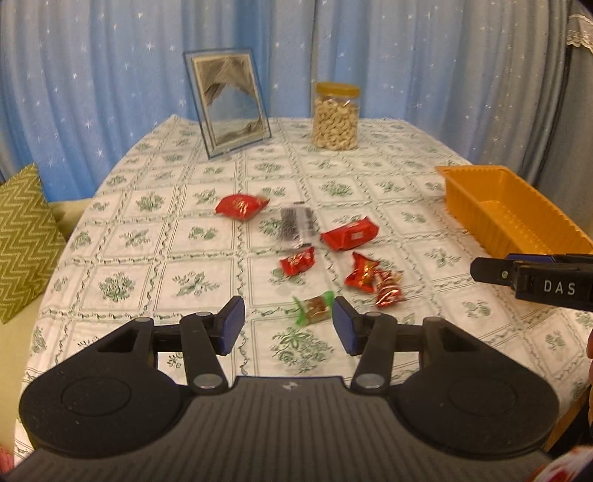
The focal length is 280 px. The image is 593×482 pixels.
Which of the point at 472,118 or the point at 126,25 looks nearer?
the point at 126,25

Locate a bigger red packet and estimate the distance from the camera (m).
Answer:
(350, 234), 0.315 m

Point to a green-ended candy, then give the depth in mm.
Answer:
[313,309], 246 mm

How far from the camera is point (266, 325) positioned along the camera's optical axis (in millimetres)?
245

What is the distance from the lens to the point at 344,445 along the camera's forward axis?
41mm

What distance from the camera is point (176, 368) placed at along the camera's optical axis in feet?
0.670

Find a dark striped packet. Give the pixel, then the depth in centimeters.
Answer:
(295, 225), 33.0 centimeters

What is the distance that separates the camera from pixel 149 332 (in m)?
0.079

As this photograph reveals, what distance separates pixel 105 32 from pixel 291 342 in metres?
0.935

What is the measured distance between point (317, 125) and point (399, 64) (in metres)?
0.456

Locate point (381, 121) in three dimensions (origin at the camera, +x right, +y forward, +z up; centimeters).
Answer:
(28.5, 77.6, 35.1)

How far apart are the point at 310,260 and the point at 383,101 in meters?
0.744

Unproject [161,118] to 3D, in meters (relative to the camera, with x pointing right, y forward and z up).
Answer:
(-0.395, 0.742, 0.360)

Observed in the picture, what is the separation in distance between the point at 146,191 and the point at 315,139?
360 millimetres

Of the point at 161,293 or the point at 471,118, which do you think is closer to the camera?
the point at 161,293

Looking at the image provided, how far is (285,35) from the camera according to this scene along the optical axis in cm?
61.4

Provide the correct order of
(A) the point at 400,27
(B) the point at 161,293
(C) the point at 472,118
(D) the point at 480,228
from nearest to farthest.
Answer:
(B) the point at 161,293 → (D) the point at 480,228 → (A) the point at 400,27 → (C) the point at 472,118

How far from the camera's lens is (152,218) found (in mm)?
370

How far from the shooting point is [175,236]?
0.340 meters

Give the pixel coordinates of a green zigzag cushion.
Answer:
(22, 237)

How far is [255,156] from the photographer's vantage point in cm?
52.6
